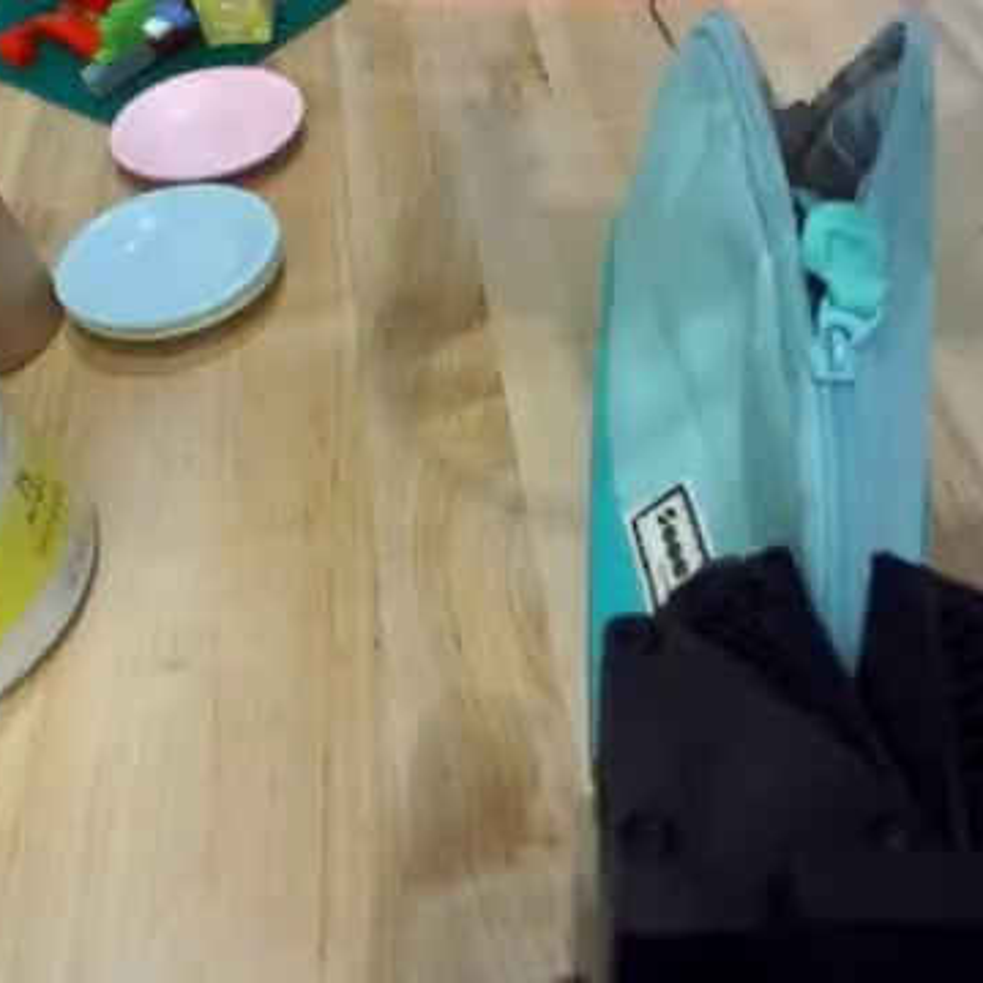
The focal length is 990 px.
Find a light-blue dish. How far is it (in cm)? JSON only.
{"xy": [170, 255], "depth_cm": 36.1}
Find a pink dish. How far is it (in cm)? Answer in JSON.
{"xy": [214, 121], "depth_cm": 41.9}
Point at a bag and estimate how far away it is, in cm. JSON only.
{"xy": [765, 339], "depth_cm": 20.1}
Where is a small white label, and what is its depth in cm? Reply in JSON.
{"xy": [667, 542], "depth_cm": 21.2}
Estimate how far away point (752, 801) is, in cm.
12.9
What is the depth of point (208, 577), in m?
0.288
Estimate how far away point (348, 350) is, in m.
0.341
